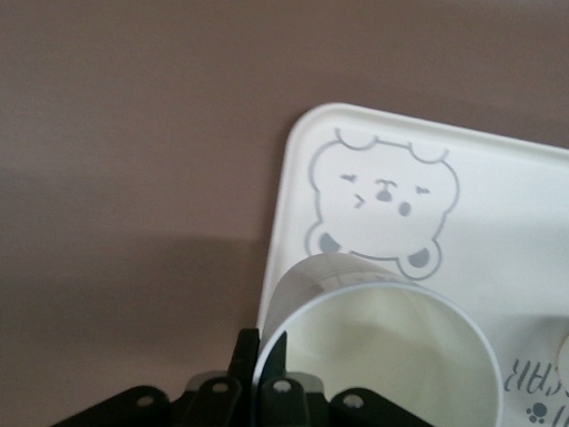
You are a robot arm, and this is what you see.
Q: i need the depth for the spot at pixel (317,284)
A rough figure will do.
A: 15 cm.
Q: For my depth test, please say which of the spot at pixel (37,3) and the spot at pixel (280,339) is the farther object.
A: The spot at pixel (37,3).
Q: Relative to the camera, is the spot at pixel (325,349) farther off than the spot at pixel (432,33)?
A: No.
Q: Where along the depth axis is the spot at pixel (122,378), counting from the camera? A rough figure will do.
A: 27 cm.
